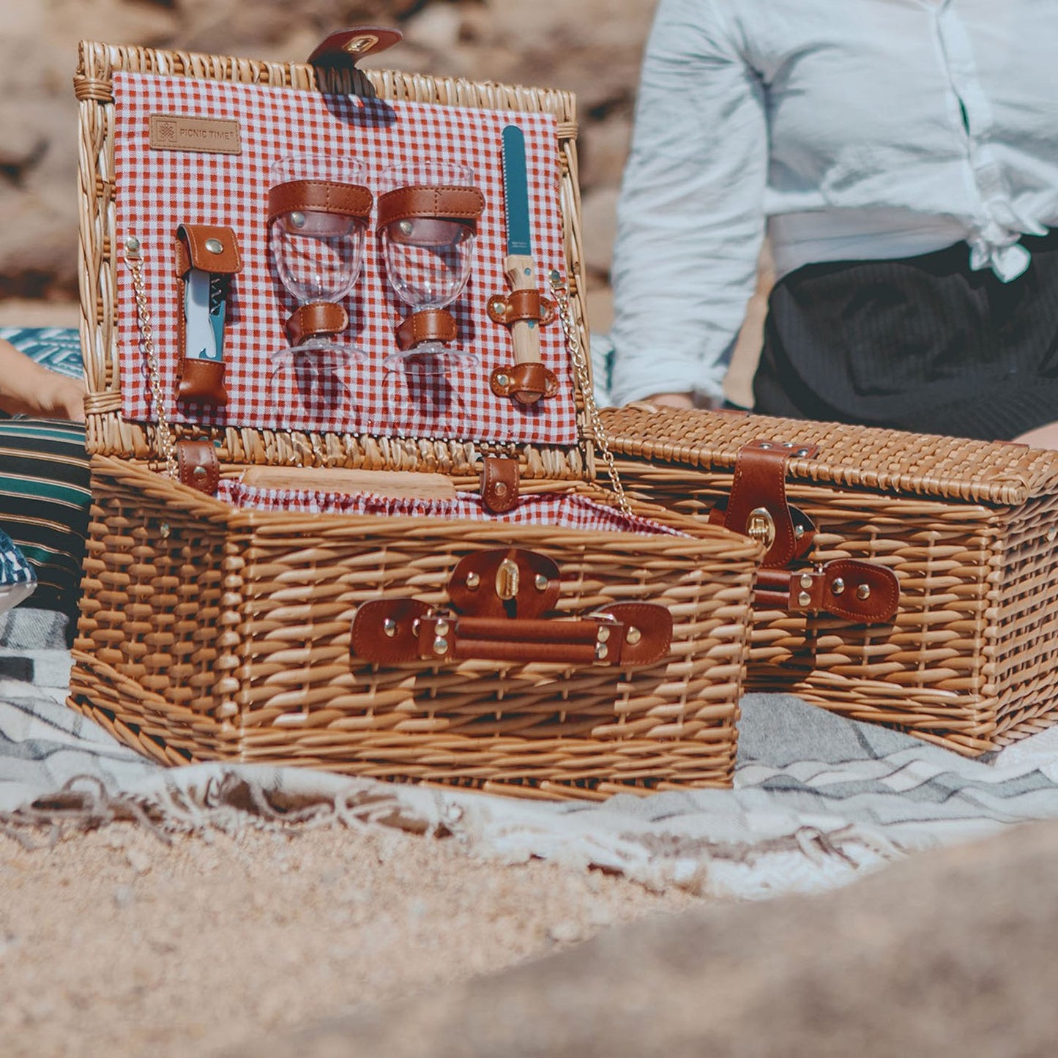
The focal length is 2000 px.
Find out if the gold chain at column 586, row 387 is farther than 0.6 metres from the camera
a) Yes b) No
a

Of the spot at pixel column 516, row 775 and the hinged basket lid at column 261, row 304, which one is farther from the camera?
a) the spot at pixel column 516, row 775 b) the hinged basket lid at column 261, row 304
b

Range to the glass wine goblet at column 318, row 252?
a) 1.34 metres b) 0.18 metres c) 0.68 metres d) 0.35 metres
a

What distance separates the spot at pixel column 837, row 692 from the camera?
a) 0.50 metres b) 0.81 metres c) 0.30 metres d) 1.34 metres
d

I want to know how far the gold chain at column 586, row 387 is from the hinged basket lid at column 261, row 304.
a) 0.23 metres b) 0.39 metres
a

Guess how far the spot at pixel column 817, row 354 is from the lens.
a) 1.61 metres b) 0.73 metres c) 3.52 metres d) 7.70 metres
a

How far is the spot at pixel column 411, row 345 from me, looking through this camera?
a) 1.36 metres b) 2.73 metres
a

